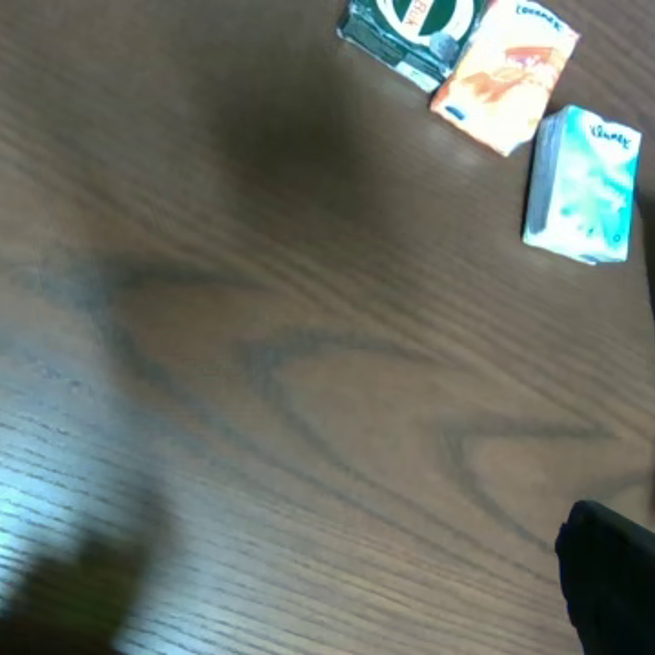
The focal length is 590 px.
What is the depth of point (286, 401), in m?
0.288
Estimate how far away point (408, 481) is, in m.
0.302
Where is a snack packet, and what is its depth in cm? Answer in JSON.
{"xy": [493, 93], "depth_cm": 30.1}
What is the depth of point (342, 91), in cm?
30.6
